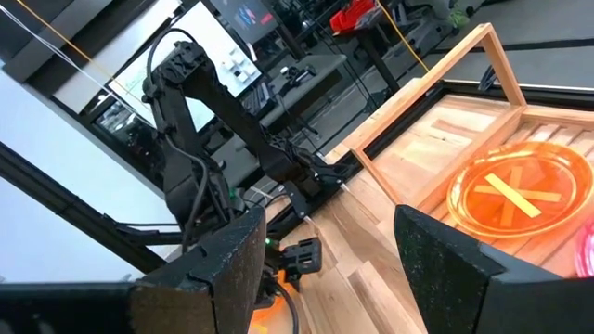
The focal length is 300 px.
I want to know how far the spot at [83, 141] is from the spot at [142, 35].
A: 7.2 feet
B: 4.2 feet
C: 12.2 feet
B
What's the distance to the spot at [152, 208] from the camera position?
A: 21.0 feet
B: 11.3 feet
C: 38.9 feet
B
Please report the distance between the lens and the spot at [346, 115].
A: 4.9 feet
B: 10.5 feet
B
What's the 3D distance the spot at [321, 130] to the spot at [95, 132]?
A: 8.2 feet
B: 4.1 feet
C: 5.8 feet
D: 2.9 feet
A
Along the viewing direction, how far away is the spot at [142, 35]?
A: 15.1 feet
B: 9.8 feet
B
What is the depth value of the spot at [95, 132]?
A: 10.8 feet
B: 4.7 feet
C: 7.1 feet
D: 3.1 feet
A
